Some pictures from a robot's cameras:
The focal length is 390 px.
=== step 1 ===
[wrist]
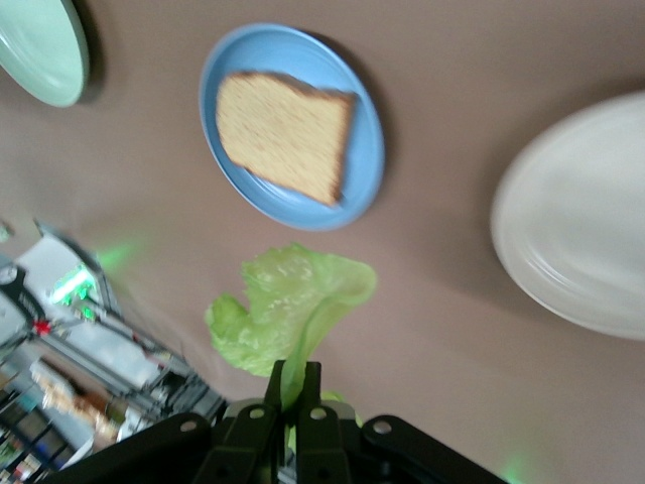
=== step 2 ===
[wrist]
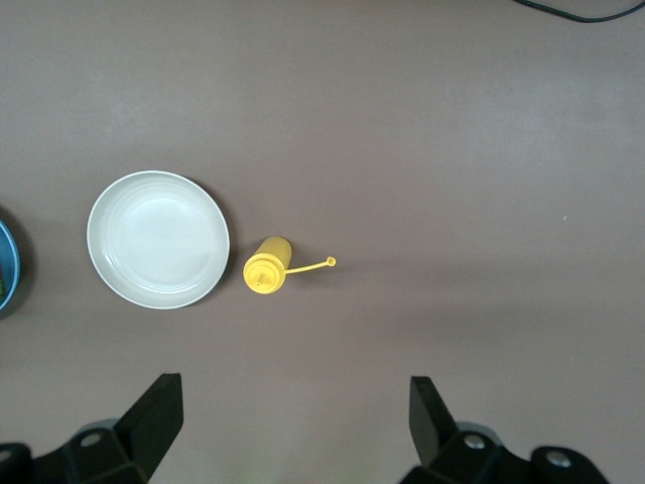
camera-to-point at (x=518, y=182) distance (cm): 57.6
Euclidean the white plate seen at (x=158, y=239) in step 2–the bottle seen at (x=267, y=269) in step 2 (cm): 22.7
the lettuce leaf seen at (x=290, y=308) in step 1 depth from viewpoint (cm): 13.6
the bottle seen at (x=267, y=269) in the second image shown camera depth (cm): 43.1
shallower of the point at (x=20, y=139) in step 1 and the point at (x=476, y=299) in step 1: point at (x=476, y=299) in step 1
